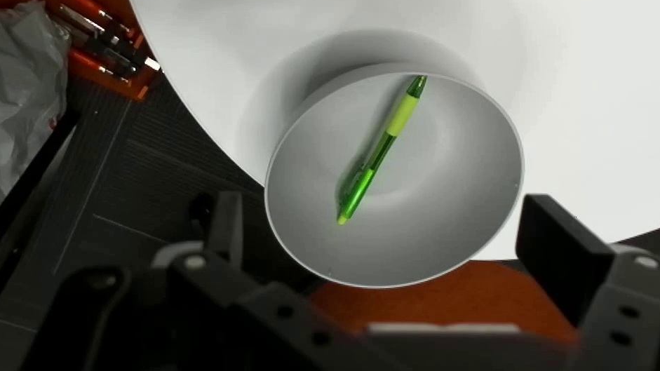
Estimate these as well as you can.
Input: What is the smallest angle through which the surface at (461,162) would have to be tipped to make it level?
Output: 54 deg
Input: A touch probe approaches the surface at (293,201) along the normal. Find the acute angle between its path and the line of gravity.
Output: 63 deg
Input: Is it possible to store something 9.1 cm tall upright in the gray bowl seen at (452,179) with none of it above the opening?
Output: no
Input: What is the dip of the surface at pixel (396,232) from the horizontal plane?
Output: 60 deg
